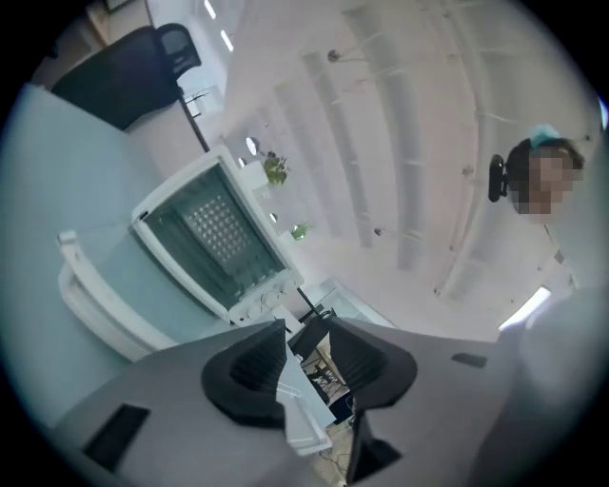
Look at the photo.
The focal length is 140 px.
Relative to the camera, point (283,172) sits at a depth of 0.398 metres.
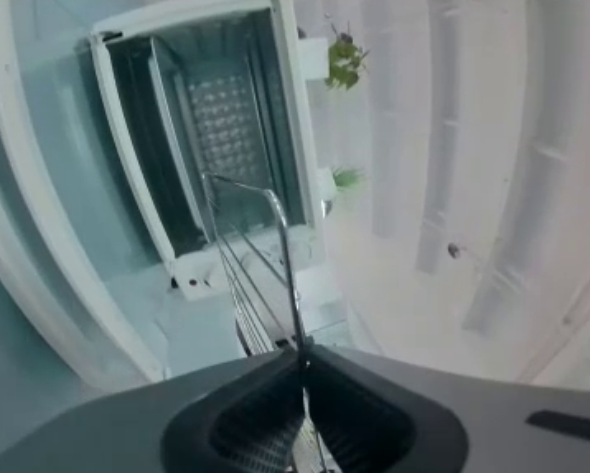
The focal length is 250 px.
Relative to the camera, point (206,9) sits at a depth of 0.217 metres.
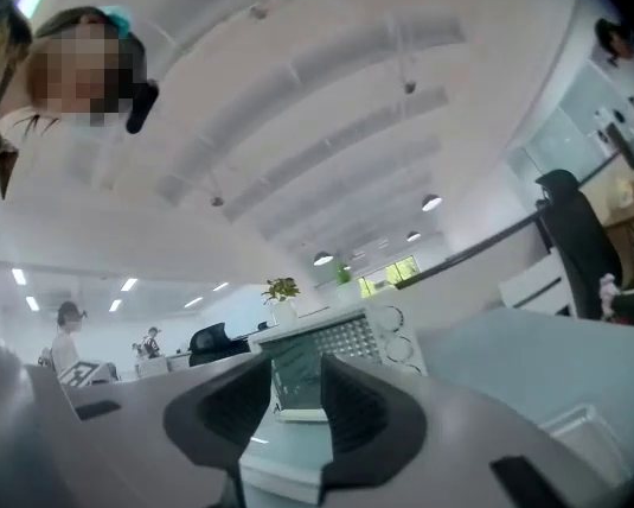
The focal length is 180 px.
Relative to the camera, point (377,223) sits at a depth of 5.366 metres.
